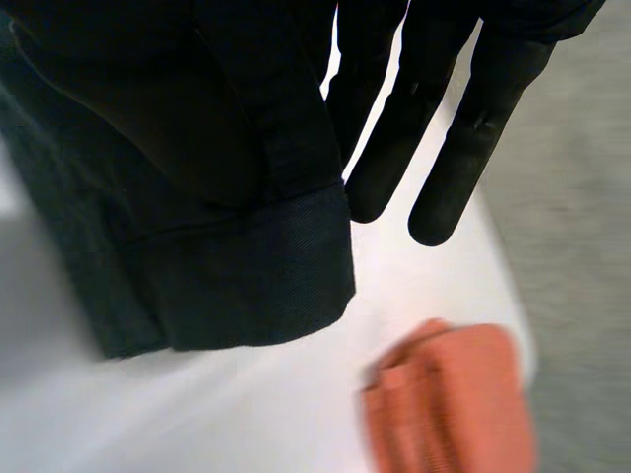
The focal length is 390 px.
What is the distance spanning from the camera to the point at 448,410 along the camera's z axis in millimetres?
305

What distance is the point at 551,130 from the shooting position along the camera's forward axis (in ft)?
1.87

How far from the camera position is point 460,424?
301mm

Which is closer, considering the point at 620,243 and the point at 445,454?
the point at 445,454

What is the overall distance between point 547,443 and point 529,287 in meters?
0.30

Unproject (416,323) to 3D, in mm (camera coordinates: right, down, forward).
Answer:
(112, 97, 416)

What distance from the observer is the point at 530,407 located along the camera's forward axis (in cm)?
69.3

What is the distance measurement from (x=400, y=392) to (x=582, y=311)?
0.46m

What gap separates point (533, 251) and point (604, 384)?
0.769 ft

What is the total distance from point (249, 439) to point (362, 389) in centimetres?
11.7

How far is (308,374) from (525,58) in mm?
255

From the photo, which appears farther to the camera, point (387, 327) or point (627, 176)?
point (627, 176)

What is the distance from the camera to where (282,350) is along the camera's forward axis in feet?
0.94

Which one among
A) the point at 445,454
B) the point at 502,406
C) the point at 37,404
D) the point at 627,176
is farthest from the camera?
the point at 627,176

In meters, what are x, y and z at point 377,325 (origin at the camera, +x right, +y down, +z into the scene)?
(0.062, 0.088, 0.369)

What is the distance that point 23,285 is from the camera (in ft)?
0.62

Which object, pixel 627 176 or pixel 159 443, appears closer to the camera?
pixel 159 443

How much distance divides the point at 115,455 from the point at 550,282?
0.65 meters

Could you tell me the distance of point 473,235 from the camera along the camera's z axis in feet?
1.97

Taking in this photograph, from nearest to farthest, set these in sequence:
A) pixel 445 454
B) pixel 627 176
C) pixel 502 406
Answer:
pixel 445 454 → pixel 502 406 → pixel 627 176

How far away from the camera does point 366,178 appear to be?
0.13 m

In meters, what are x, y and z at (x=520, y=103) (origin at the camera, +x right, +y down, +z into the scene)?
(0.317, -0.197, 0.587)

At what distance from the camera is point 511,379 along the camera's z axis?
0.41m
